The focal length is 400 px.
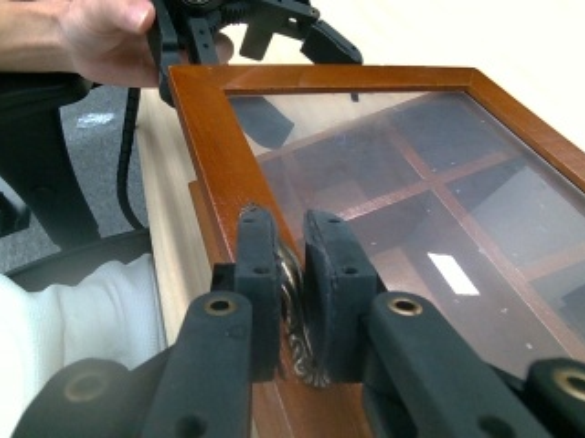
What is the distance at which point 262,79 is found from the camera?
0.21 metres

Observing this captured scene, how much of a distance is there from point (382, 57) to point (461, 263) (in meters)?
0.28

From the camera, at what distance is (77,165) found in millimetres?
1398

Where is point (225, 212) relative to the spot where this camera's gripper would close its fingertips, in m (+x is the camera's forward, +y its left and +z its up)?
(0.029, 0.022, 0.011)

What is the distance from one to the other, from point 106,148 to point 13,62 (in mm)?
1226

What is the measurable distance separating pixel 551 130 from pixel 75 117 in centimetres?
173.5

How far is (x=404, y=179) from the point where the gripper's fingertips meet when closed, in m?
0.11

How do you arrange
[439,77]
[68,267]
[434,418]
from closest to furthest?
[434,418], [439,77], [68,267]

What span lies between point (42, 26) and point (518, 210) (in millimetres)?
344

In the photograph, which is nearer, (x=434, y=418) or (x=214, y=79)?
(x=434, y=418)

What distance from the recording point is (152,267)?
379 millimetres

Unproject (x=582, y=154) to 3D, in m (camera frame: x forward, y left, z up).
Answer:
(0.229, -0.155, 0.035)

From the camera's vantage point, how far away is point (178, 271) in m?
0.28

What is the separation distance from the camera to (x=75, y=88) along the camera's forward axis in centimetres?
33.1

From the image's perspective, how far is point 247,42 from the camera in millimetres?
271

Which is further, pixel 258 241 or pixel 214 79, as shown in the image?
pixel 214 79

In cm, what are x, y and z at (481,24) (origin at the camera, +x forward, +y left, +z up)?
(39.6, -17.9, 18.6)

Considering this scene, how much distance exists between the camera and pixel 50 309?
1.043ft

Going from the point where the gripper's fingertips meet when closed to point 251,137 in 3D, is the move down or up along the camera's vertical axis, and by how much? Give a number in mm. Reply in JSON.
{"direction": "up", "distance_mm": 48}

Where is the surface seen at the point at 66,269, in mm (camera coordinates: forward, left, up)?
(462, 278, -62)

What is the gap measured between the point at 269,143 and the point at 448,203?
90mm

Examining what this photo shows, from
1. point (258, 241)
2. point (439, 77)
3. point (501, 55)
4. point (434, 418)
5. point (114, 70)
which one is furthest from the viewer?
point (501, 55)

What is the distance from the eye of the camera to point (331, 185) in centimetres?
18.5

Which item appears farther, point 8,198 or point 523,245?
point 8,198

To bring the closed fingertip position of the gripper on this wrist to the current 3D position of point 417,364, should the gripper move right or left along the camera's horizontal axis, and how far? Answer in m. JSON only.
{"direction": "right", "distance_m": 0.021}

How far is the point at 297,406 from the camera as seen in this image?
0.293 feet

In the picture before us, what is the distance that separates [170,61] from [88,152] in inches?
55.50
